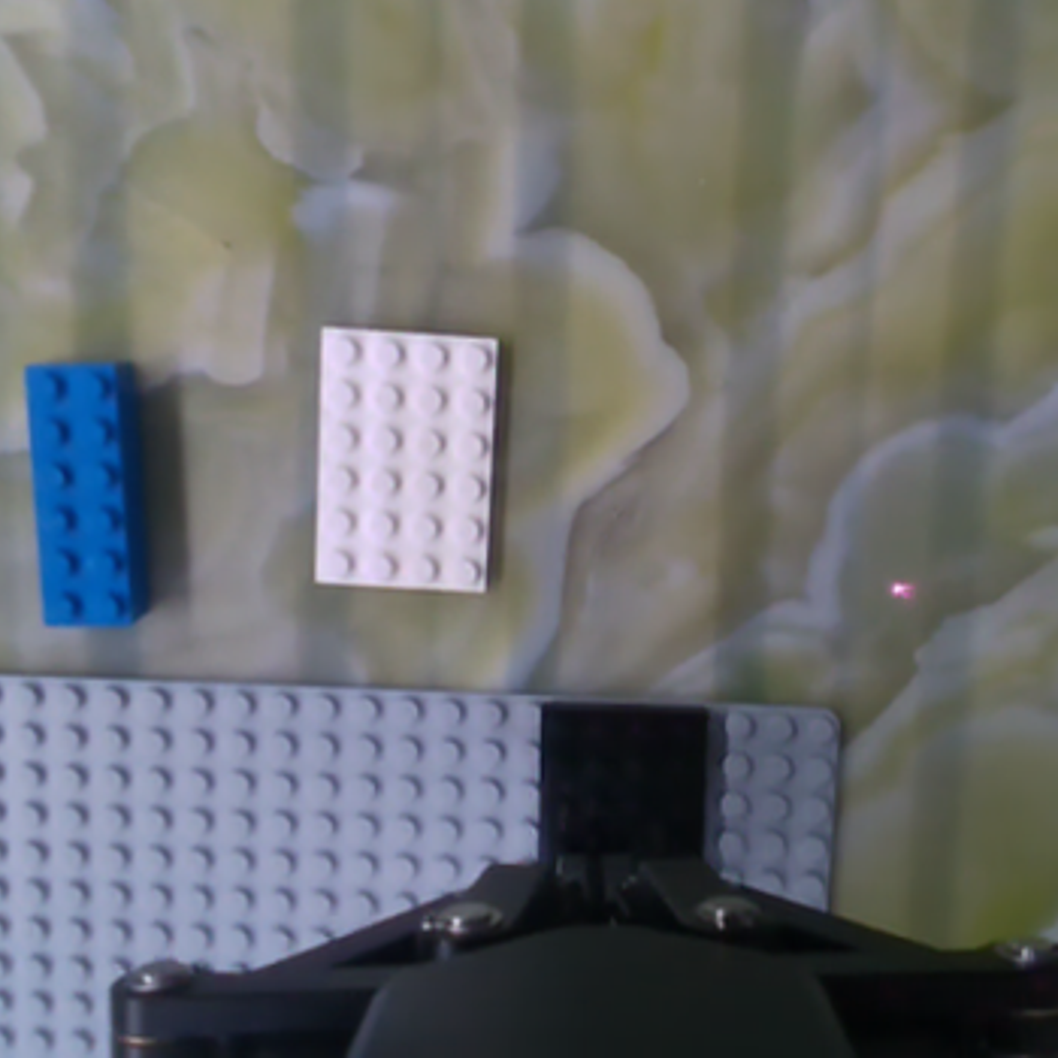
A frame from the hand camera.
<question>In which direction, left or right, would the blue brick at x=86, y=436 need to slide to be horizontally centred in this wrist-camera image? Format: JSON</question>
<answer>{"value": "right"}</answer>
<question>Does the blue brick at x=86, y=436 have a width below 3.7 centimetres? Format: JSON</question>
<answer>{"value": true}</answer>
